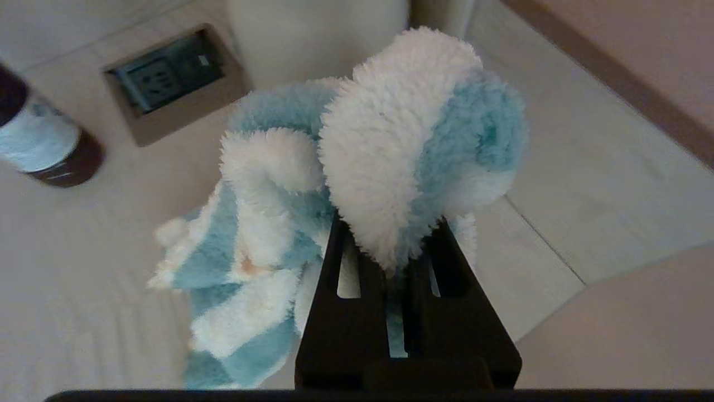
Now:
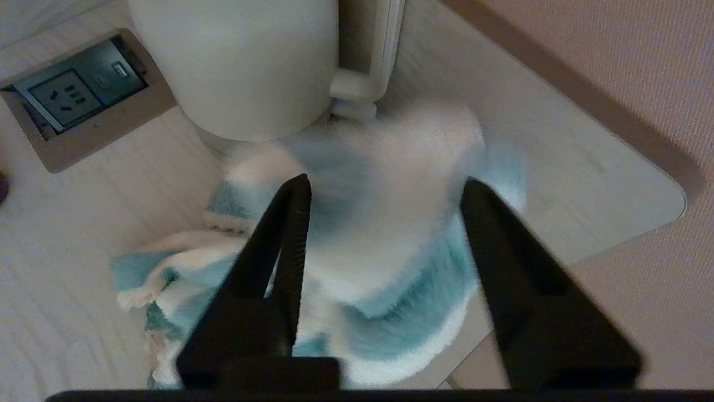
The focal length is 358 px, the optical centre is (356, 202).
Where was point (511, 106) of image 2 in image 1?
[570, 111]
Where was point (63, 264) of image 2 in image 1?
[142, 226]
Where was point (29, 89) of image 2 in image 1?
[128, 73]
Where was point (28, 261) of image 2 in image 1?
[115, 220]
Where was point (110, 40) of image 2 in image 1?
[196, 34]
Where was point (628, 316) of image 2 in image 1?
[678, 335]
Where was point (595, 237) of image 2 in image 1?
[647, 245]
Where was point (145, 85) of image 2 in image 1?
[221, 75]
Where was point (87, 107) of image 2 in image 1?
[172, 91]
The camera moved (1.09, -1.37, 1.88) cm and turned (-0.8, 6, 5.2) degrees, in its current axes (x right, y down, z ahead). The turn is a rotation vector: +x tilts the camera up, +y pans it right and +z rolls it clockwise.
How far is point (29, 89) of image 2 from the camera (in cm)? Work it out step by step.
Same point in image 1: (128, 73)
Lens distortion: small
With the camera's turn undone = (128, 73) rotated by (0.8, -6, -5.2) degrees = (58, 82)
Shift in x = 58 - 29 = 29 px
Pixels from centre = 58 - 356 = -298 px
Depth = (focal length · move right - pixels from centre · move ahead) / shift = (358 · 1.09 - (-298) · 1.88) / 29 = (390.22 - (-560.24)) / 29 = 950.46 / 29 = 32.8 cm
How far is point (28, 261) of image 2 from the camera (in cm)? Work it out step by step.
Same point in image 1: (115, 220)
Lens distortion: small
With the camera's turn undone = (115, 220) rotated by (0.8, -6, -5.2) degrees = (59, 242)
Shift in x = 59 - 28 = 31 px
Pixels from centre = 59 - 356 = -297 px
Depth = (focal length · move right - pixels from centre · move ahead) / shift = (358 · 1.09 - (-297) · 1.88) / 31 = (390.22 - (-558.36)) / 31 = 948.58 / 31 = 30.6 cm
